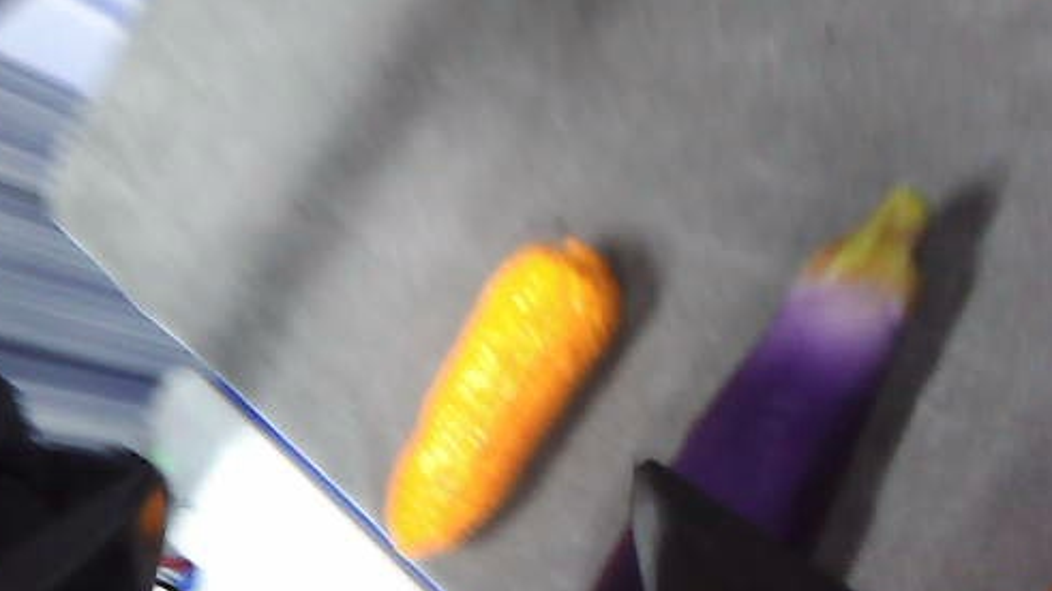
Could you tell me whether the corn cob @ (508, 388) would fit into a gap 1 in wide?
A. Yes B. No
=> B
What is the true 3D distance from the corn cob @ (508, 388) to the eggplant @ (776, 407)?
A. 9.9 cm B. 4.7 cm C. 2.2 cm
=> A
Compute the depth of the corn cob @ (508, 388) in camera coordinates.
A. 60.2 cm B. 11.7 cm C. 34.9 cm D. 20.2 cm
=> C
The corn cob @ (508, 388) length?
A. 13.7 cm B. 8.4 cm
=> A
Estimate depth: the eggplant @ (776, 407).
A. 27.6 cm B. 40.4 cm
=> A
